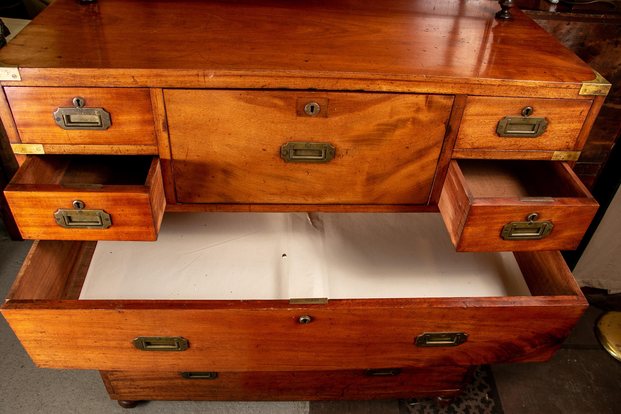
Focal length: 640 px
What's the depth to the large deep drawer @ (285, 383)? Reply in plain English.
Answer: Measured from the camera, the large deep drawer @ (285, 383) is 1402 mm away.
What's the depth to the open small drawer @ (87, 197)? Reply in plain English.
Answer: Measured from the camera, the open small drawer @ (87, 197) is 1159 mm away.
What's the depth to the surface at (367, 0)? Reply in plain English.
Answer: Measured from the camera, the surface at (367, 0) is 1496 mm away.
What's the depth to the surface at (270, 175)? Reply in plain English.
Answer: Measured from the camera, the surface at (270, 175) is 1271 mm away.
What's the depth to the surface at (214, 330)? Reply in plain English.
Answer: Measured from the camera, the surface at (214, 330) is 1175 mm away.
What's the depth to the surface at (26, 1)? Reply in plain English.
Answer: Measured from the camera, the surface at (26, 1) is 1814 mm away.
